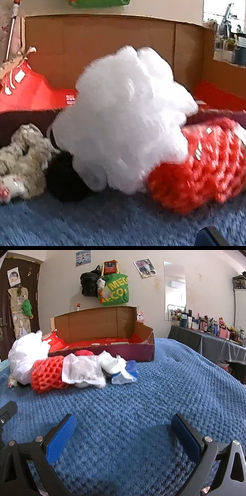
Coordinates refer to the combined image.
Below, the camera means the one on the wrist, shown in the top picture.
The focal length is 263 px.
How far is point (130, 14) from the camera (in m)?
1.263
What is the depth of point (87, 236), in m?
0.144
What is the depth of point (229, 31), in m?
1.274
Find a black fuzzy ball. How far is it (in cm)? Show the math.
Position in the image: (66, 179)
Edges: (51, 160), (77, 201)
Span in the image = √((77 - 51)² + (201 - 160)²) = 49 px
Real span ≈ 3.4 cm
Distance = focal length · real span / span in the image = 263 · 3.4 / 49 = 18.2 cm
